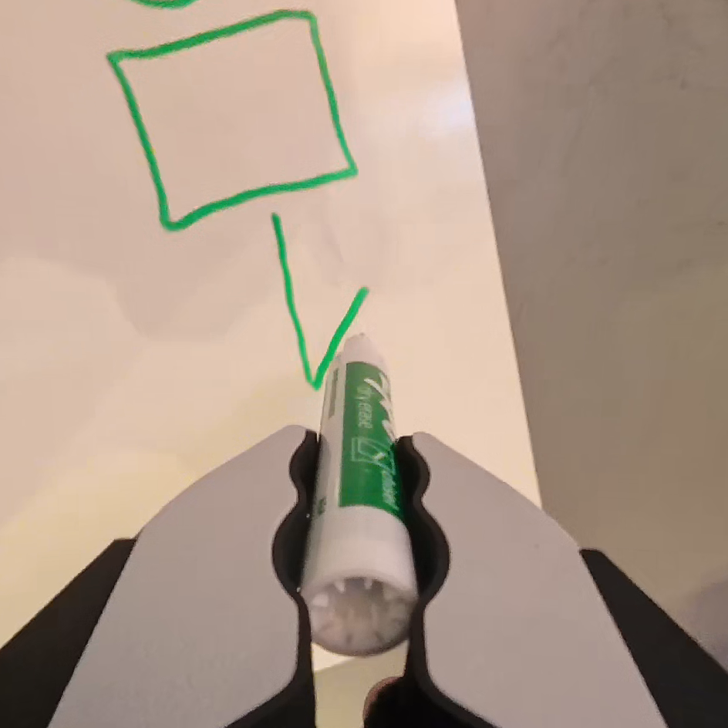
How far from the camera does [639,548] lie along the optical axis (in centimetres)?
24.8

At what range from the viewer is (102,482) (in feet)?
0.653

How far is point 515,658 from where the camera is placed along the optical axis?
0.071 m

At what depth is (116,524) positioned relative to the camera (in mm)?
201

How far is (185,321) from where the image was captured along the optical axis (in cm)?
20.1

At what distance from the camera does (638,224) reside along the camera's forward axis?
0.234m

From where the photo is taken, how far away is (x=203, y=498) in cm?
10.1

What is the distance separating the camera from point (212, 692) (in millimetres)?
65
